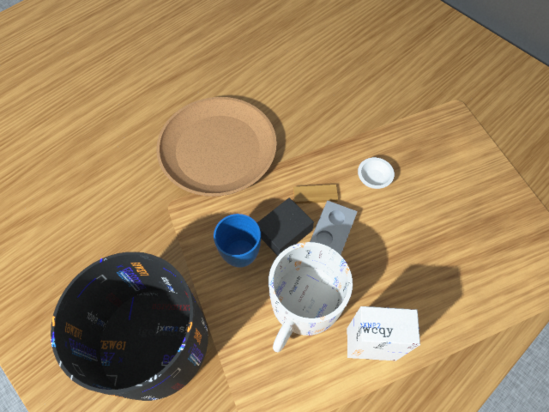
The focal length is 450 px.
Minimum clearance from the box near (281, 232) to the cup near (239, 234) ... 0.8 cm
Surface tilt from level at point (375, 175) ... 0°
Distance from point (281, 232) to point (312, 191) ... 8.9 cm
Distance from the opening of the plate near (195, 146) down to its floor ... 1.5 cm
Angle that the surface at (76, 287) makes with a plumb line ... 1°
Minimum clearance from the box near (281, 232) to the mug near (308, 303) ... 1.9 cm
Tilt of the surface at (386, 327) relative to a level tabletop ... 0°
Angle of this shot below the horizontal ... 63°
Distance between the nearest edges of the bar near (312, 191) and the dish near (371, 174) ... 3.4 cm
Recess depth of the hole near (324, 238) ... 0.7 cm
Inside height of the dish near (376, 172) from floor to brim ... 1.3 cm
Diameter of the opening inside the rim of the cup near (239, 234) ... 5.3 cm
